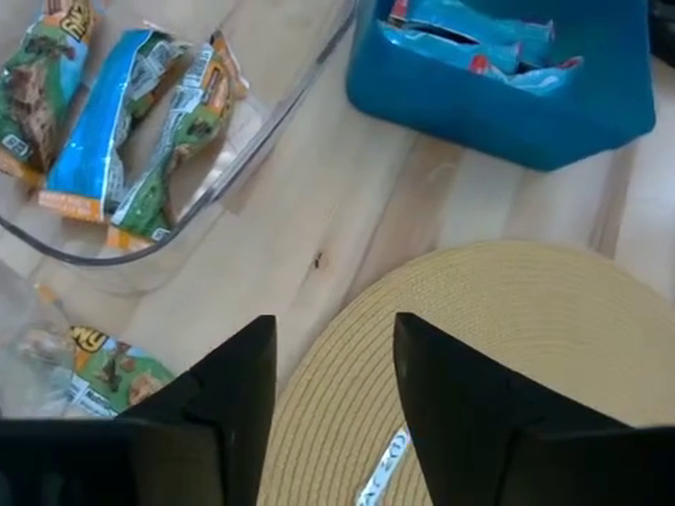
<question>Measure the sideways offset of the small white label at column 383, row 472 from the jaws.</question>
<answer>Right 35 mm</answer>
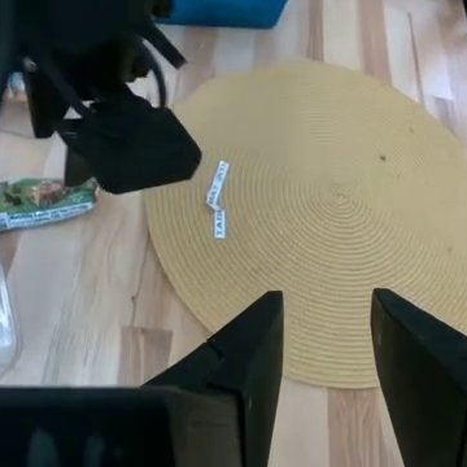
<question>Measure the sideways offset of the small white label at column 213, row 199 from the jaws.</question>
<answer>Left 86 mm</answer>
